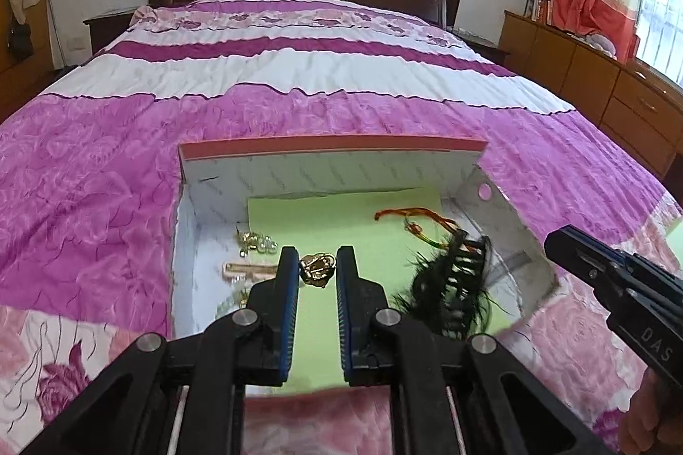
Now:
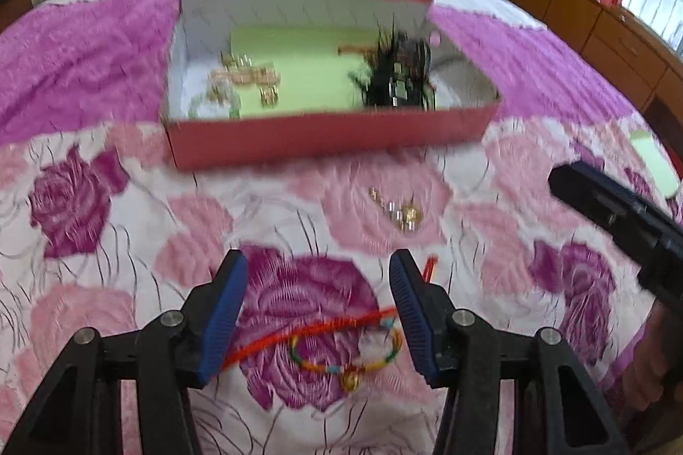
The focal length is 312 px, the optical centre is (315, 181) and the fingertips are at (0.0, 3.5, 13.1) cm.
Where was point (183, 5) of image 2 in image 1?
[188, 169]
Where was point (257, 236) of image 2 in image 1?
out of view
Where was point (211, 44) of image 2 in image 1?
[224, 211]
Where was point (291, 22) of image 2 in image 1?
[318, 185]
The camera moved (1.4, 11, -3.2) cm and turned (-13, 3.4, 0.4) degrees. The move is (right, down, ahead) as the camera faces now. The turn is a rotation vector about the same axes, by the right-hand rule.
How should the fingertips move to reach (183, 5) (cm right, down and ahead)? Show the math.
Match in image 1: (188, 169)
Lens distortion: too large to triangulate
Depth by eye ≈ 23.9 cm
Right of the camera ≈ -12.4 cm
Down from the camera ≈ -16.5 cm
From the fingertips = (right, down, depth) − fingertips = (-12.4, -16.5, 23.9) − (0.0, 3.5, 13.1) = (-12.4, -20.0, 10.8) cm
Would the fingertips close on that exact spot? no
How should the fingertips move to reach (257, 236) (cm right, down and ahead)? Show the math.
Match in image 1: out of view, so can't triangulate
Depth by eye ≈ 17.4 cm
Right of the camera = (x − centre x) × depth / focal length = (257 − 315) × 17.4 / 312 = -3.2 cm
Down from the camera = (y − centre y) × depth / focal length = (236 − 181) × 17.4 / 312 = 3.1 cm
From the fingertips = (right, down, depth) − fingertips = (-3.2, 3.1, 17.4) − (0.0, 3.5, 13.1) = (-3.2, -0.4, 4.3) cm
Would the fingertips close on that exact spot? no
